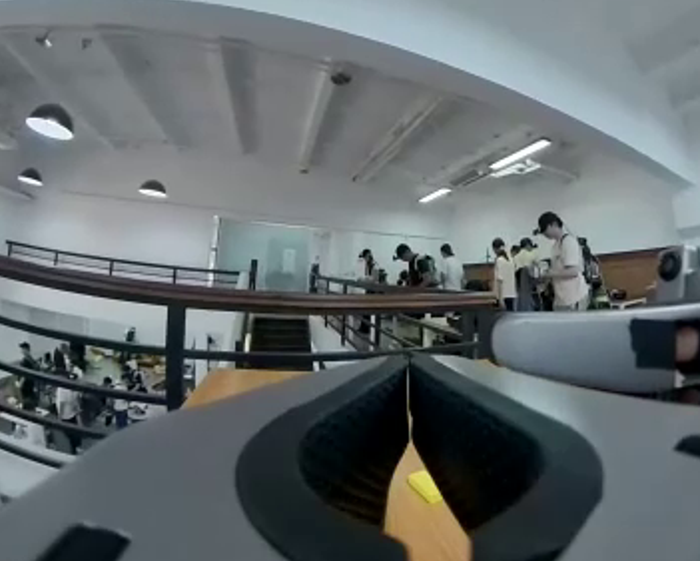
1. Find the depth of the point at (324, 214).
roughly 5.68m
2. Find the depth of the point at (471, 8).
roughly 1.22m
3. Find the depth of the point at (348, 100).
roughly 3.78m
